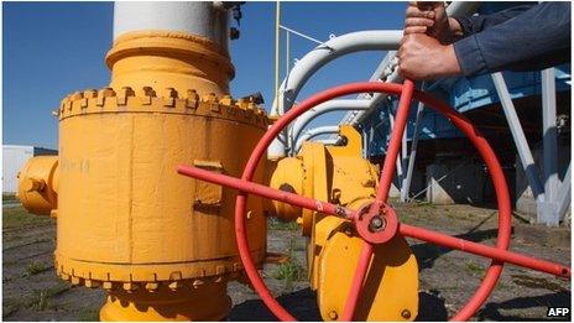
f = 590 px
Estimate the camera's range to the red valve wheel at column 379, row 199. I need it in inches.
49.3 in
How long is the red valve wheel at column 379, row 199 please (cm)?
85.0 cm
